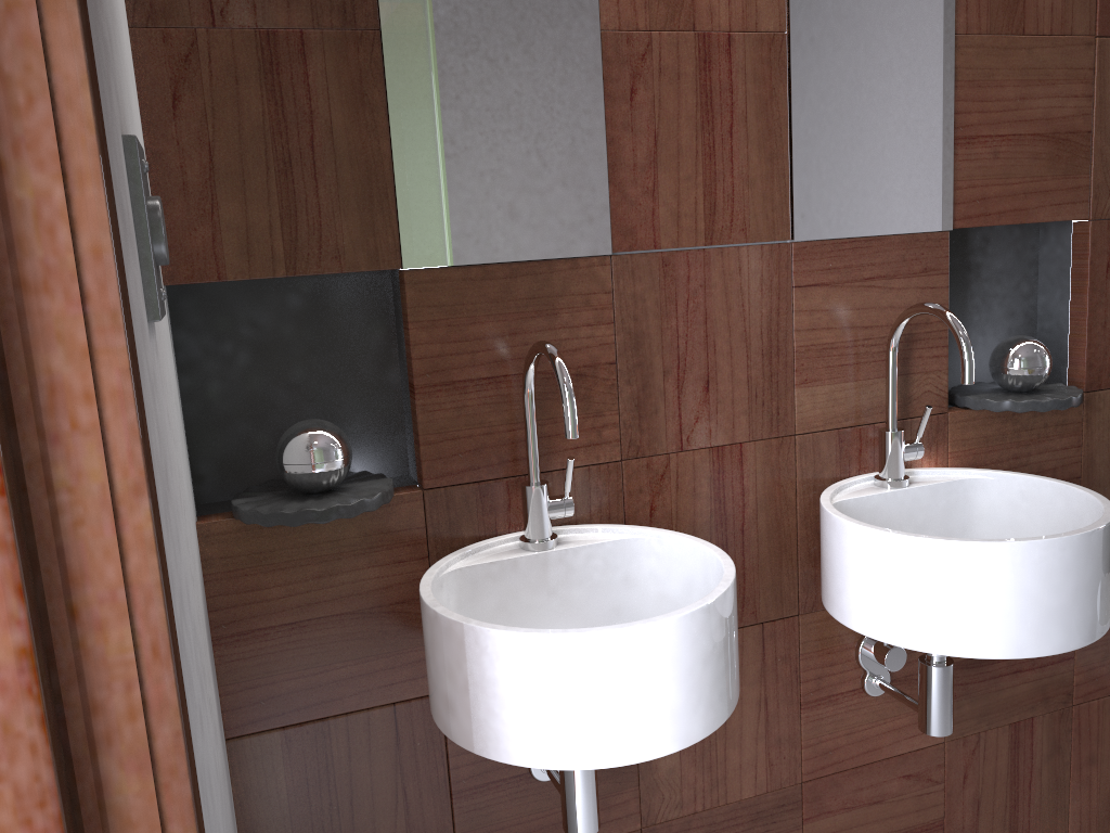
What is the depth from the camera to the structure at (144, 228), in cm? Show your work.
Opposite edges: (134, 135), (160, 320)
Real size across the view ≈ 17.5 cm
Size in pixels = √((160 − 134)² + (320 − 135)²) = 187 px
Focal length ≈ 960 px
Depth = focal length × real size ÷ size in pixels = 960 × 17.5 ÷ 187 = 89.8 cm
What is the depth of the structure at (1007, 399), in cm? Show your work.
Opposite edges: (948, 395), (1083, 399)
Real size across the view ≈ 24.6 cm
Size in pixels = √((1083 − 948)² + (399 − 395)²) = 135 px
Depth = focal length × real size ÷ size in pixels = 960 × 24.6 ÷ 135 = 174.9 cm
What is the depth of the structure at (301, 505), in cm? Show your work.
Opposite edges: (233, 516), (393, 486)
Real size across the view ≈ 22.8 cm
Size in pixels = √((393 − 233)² + (516 − 486)²) = 163 px
Depth = focal length × real size ÷ size in pixels = 960 × 22.8 ÷ 163 = 134.3 cm
